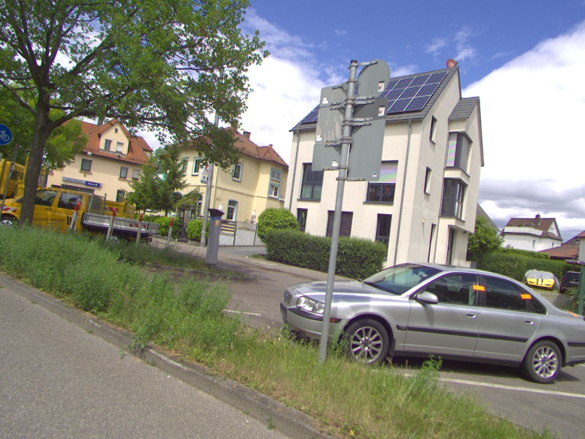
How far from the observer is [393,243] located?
18.4 metres

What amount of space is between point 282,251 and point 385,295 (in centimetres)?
1434

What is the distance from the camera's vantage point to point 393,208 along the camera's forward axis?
61.1ft

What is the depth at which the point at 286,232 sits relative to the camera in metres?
19.0

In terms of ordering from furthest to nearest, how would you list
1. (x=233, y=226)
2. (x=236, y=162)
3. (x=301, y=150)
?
1. (x=233, y=226)
2. (x=301, y=150)
3. (x=236, y=162)

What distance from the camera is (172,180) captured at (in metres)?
27.8

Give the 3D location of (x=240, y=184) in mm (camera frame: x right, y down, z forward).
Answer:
(-4247, -2769, 30355)

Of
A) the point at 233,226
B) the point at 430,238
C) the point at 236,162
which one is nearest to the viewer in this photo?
the point at 236,162

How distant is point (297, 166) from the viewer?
75.7ft

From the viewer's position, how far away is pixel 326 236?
21292mm

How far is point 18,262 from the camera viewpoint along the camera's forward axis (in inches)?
245

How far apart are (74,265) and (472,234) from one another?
27.6 metres

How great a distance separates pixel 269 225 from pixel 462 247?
43.0ft

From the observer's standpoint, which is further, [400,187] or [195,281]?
[400,187]

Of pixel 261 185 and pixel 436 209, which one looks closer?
pixel 436 209

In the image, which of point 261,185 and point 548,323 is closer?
point 548,323

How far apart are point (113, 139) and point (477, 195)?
4307 centimetres

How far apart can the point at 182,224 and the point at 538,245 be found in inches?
2454

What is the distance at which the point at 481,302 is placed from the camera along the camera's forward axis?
484 cm

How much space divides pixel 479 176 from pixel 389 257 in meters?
10.9

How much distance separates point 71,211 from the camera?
13.6m

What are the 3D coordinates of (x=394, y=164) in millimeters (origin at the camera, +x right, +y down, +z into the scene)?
(5445, -2812, 19027)

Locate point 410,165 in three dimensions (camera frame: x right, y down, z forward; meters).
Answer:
(6.08, -2.64, 18.29)
